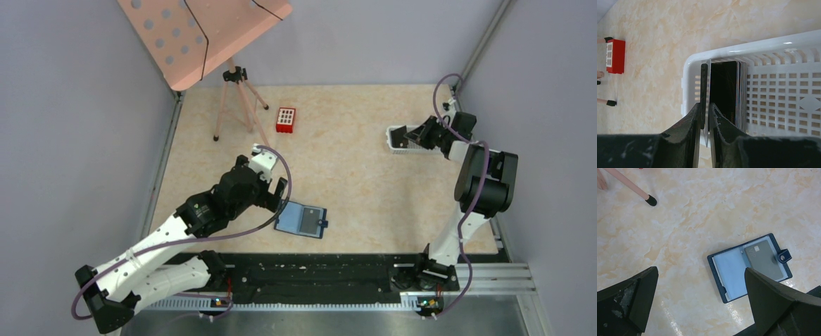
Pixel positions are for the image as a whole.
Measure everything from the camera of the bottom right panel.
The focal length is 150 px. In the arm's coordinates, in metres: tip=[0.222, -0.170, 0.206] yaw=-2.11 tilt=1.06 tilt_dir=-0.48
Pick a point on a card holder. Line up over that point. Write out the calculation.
Card holder: at (731, 273)
Spot straight below the gripper: (708, 276)
Gap right in the picture ≈ 0.048 m
Gap up in the picture ≈ 0.006 m
Picture right, in the arm's axes = (cos(yaw), sin(yaw)) = (cos(-2.11), sin(-2.11)) = (-0.513, -0.858)
Picture up, in the arm's axes = (-sin(yaw), cos(yaw)) = (0.858, -0.513)
Move = gap right * picture right + gap up * picture up = 0.048 * (-0.513, -0.858) + 0.006 * (0.858, -0.513) = (-0.019, -0.044) m
Target = tip + move = (0.222, -0.170) + (-0.019, -0.044) = (0.203, -0.214) m
Distance to move = sqrt((-0.019)^2 + (-0.044)^2) = 0.048 m
Lined up before moving (within 0.02 m)? 0.048 >= 0.02, so no
